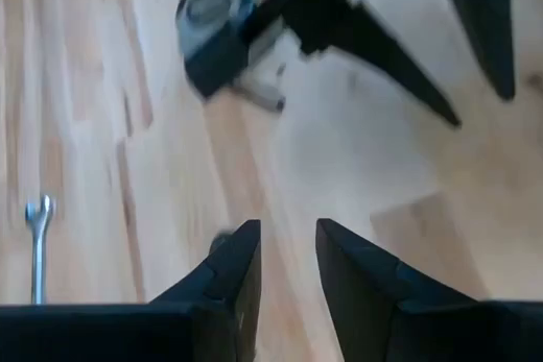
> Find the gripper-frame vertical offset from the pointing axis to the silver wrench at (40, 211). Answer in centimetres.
down: 8.1 cm
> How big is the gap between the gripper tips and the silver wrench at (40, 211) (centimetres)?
28.4 cm
